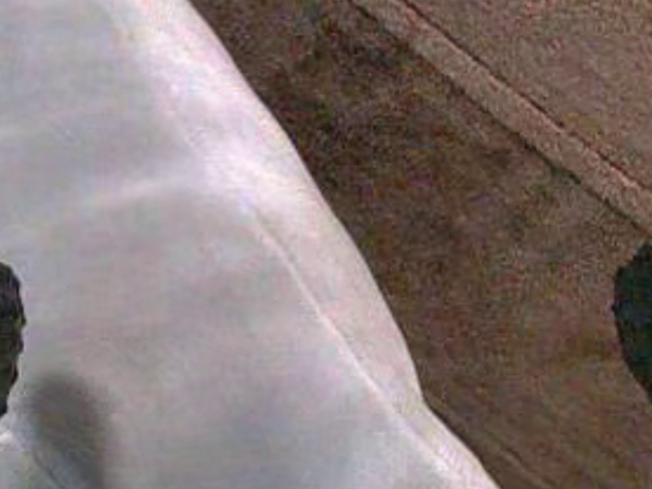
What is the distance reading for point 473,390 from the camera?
27.6 centimetres

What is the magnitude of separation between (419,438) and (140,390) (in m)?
0.044

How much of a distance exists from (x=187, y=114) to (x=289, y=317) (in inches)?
1.40

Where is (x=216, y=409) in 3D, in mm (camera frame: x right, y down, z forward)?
(-17, 26, 149)

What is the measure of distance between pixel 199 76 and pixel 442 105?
0.245ft

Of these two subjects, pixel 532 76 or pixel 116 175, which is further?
pixel 532 76

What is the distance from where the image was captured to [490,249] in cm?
22.9

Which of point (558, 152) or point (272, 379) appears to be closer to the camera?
point (272, 379)

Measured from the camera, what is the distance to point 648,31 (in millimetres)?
193

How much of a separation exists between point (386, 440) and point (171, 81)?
66mm

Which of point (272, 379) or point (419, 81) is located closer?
point (272, 379)

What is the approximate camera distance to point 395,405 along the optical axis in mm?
150

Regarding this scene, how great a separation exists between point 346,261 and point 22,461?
0.201ft

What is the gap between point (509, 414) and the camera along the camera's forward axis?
27.9cm

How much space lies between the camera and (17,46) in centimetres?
14.8

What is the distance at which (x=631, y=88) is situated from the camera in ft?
0.641

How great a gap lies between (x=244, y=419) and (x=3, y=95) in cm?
6.4

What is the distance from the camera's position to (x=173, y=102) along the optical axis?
0.489ft

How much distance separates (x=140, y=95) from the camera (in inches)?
5.82

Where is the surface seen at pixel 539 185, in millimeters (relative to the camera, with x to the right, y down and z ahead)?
(46, -13, 211)

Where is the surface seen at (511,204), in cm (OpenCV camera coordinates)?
(4.1, -0.9, 21.7)
